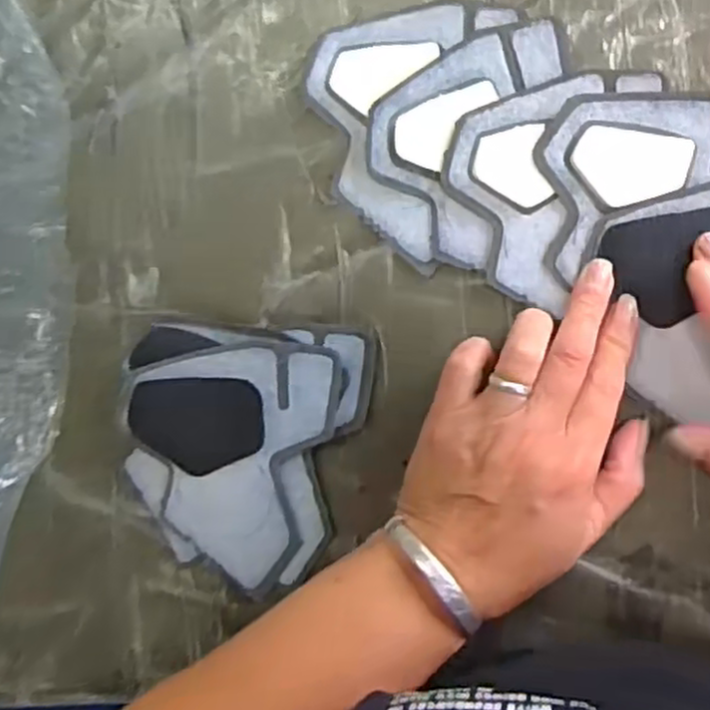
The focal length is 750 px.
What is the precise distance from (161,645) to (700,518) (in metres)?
0.277

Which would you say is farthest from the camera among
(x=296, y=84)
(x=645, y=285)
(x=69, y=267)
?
(x=69, y=267)

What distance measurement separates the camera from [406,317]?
0.373 metres

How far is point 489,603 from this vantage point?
327 millimetres

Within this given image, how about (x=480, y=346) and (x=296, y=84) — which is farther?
(x=296, y=84)

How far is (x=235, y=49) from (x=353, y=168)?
3.44 inches

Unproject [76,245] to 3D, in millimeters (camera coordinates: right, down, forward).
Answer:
(-137, -60, 414)

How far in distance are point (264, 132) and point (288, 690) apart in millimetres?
250

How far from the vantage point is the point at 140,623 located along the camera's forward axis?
0.436 metres

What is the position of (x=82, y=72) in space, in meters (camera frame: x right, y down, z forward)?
(-0.136, -0.147, 0.400)

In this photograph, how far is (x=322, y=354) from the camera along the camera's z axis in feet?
1.212

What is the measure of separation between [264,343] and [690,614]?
0.774 feet

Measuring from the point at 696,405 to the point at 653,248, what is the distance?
76mm

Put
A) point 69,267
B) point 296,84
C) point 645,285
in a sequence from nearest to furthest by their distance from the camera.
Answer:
1. point 645,285
2. point 296,84
3. point 69,267

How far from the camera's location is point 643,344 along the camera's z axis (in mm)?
343

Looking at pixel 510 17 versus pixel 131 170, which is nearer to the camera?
pixel 510 17

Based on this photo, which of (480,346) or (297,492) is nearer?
(480,346)

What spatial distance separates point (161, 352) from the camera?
0.390 m

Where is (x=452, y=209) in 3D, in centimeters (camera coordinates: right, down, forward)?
(4.8, -7.1, 35.6)

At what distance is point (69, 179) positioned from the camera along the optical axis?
410mm

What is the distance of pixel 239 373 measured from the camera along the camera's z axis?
37.3cm

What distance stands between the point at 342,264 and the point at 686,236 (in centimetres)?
16.6

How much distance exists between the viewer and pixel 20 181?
1.352 feet
